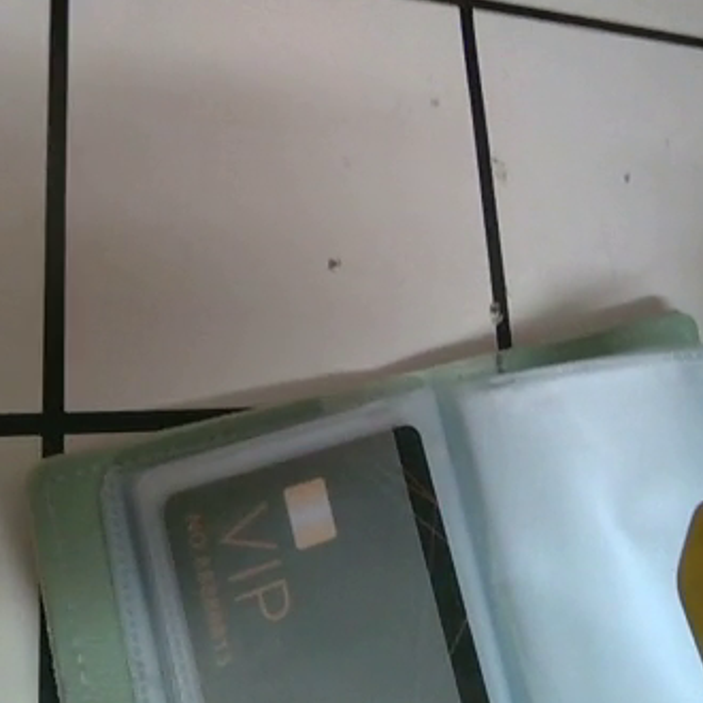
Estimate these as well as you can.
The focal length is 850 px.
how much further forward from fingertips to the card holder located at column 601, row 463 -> 73 mm in the pointing direction.
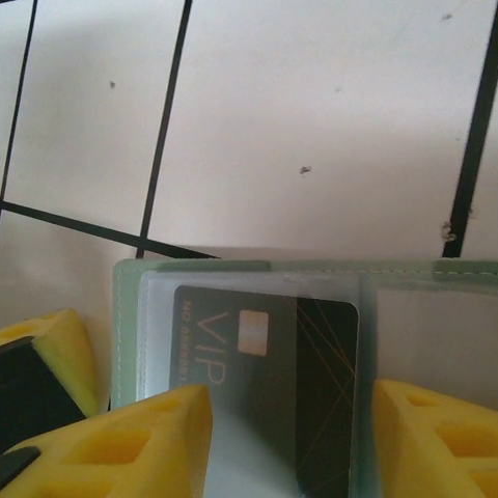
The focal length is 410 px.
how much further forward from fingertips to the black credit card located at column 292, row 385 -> 11 mm in the pointing direction.
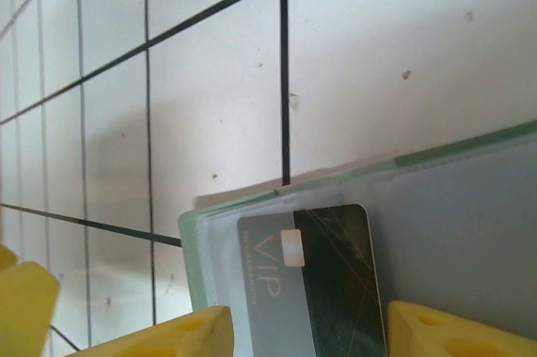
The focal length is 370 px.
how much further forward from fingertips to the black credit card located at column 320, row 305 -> 13 mm in the pointing direction.
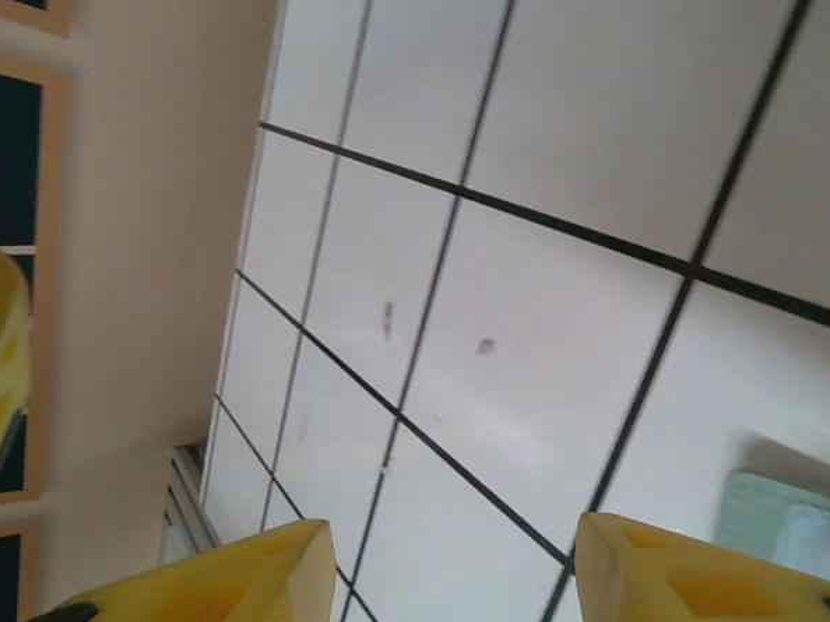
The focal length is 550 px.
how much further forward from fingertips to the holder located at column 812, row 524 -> 27 mm in the pointing direction.
